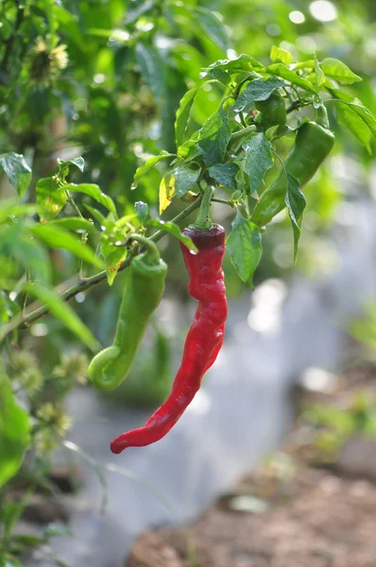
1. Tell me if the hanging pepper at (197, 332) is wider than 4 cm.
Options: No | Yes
No
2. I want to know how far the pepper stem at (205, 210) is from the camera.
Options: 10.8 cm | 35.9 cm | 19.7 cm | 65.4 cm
65.4 cm
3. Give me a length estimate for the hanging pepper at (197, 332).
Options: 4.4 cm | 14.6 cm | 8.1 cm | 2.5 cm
14.6 cm
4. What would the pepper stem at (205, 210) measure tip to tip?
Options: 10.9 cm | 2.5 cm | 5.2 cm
2.5 cm
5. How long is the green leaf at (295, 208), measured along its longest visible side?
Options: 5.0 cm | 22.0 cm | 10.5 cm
5.0 cm
